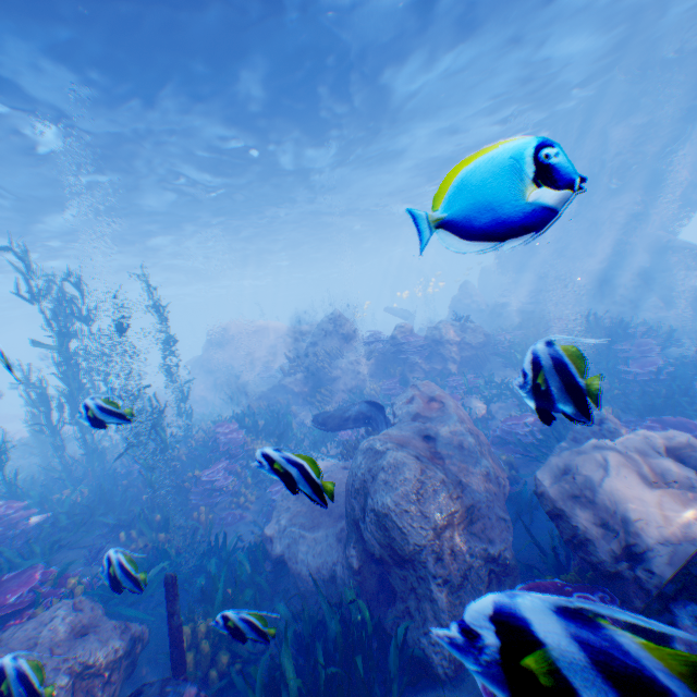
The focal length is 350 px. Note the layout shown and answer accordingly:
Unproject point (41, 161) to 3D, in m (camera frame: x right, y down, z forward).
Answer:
(-12.29, -7.49, 13.97)

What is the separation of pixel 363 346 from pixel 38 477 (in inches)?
509

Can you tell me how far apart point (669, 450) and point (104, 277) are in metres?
42.1

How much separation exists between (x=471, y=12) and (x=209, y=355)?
21930mm

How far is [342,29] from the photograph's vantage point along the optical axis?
10.5 metres

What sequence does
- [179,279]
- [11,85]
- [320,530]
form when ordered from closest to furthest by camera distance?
[320,530] → [11,85] → [179,279]

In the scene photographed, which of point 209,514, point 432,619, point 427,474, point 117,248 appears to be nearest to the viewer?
point 432,619

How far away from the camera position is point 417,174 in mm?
23734

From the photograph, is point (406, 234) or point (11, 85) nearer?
point (11, 85)

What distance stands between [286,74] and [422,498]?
540 inches

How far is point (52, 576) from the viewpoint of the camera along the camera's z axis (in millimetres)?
5969

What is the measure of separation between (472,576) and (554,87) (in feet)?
67.4

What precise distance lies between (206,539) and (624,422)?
1097 centimetres

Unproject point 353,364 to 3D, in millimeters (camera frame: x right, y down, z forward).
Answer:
(212, 683, 15062)

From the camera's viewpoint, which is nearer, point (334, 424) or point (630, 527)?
point (630, 527)

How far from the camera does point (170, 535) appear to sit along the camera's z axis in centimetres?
823

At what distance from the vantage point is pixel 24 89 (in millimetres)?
10344

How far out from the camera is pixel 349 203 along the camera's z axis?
2683 centimetres

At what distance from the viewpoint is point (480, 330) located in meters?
14.4

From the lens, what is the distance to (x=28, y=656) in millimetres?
4262

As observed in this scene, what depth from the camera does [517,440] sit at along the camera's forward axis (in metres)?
8.91

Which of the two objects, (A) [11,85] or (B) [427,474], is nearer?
(B) [427,474]

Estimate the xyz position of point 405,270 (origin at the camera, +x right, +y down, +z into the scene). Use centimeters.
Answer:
(944, -1285, 5753)
